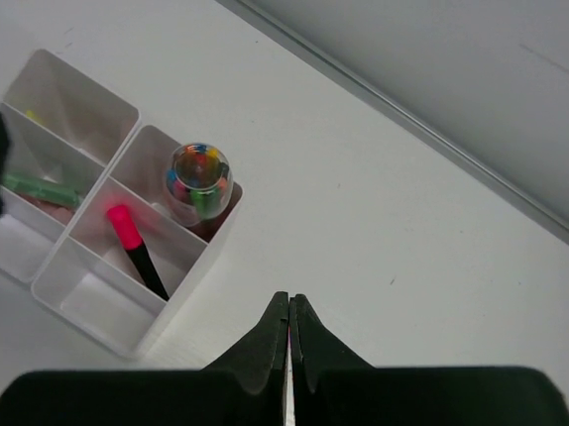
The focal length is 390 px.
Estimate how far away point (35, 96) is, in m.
0.317
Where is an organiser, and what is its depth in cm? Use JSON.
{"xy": [77, 136], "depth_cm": 39.0}
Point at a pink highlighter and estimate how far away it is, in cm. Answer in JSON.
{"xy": [120, 217], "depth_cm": 31.7}
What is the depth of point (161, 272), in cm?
38.9
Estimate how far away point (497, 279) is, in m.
0.512
